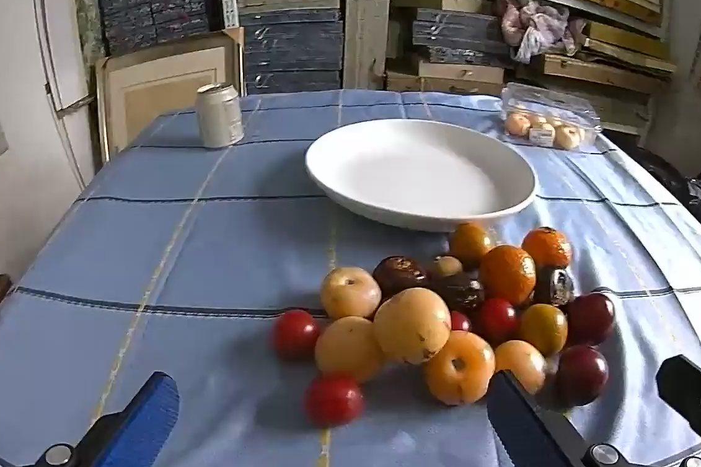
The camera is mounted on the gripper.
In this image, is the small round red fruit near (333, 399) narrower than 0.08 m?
Yes
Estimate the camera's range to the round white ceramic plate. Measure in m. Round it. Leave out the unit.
0.43
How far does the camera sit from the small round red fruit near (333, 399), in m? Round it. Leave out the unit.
0.20
